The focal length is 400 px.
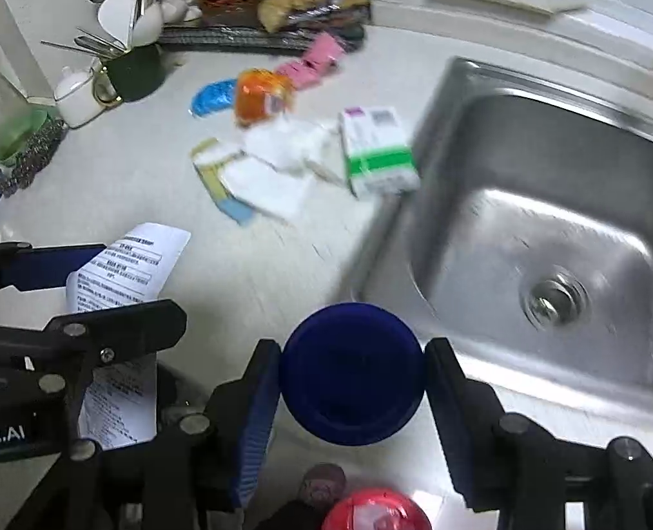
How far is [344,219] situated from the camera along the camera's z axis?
1.109ft

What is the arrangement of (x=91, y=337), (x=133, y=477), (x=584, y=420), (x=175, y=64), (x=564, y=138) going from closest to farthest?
(x=133, y=477) → (x=91, y=337) → (x=584, y=420) → (x=564, y=138) → (x=175, y=64)

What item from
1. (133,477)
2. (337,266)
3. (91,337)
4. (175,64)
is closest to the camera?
(133,477)

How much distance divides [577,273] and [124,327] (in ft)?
1.803

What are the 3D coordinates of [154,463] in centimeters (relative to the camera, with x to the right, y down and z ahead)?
(-3.4, 3.9, 6.4)

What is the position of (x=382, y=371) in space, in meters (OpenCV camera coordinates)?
(0.016, 0.031, 0.110)

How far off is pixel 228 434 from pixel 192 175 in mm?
363

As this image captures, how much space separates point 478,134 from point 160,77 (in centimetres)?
45.5

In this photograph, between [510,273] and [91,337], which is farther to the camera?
[510,273]

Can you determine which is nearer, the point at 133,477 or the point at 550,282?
the point at 133,477

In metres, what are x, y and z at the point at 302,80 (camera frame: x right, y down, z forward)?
(-0.032, -0.221, 0.436)

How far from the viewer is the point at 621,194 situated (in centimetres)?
44.2

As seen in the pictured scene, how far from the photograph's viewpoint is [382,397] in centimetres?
10.8

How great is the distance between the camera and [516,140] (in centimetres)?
46.2

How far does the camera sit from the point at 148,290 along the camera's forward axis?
130 millimetres

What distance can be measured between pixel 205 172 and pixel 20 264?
0.260m

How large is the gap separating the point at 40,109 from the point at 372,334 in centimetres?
66.9

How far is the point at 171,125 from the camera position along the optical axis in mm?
449

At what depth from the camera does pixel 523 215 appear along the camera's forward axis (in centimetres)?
52.2

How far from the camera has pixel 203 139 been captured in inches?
16.65

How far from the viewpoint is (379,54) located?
0.478 metres

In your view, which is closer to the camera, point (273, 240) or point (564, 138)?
point (273, 240)

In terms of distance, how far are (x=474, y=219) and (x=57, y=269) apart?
51.0cm
